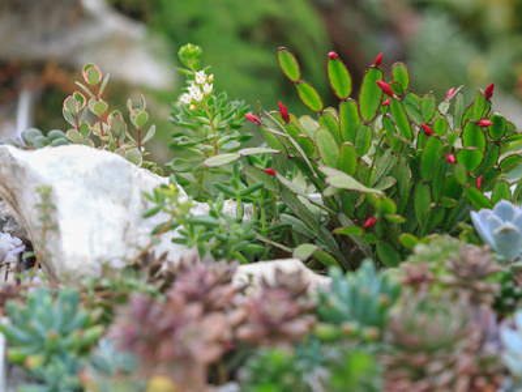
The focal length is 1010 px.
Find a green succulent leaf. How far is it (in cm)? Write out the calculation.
Location: (371, 94)
Opposite edges: (367, 122), (373, 67)
Apparent size = √((373 - 367)² + (122 - 67)²) = 55 px
Real size ≈ 3.5 cm
Distance from the camera = focal length · real size / apparent size = 1010 · 3.5 / 55 = 64.3 cm
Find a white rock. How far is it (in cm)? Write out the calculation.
Location: (270, 272)
Opposite edges: (235, 272), (329, 277)
Apparent size = √((329 - 235)² + (277 - 272)²) = 94 px
Real size ≈ 5.3 cm
Distance from the camera = focal length · real size / apparent size = 1010 · 5.3 / 94 = 56.9 cm
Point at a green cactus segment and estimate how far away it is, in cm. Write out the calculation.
Location: (346, 182)
Opposite edges: (320, 170), (381, 195)
Apparent size = √((381 - 320)² + (195 - 170)²) = 66 px
Real size ≈ 3.8 cm
Distance from the camera = focal length · real size / apparent size = 1010 · 3.8 / 66 = 58.2 cm
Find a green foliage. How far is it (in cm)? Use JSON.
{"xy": [401, 165], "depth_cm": 63.9}
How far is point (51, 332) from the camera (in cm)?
49.4
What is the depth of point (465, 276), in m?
0.51
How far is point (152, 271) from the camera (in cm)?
57.2
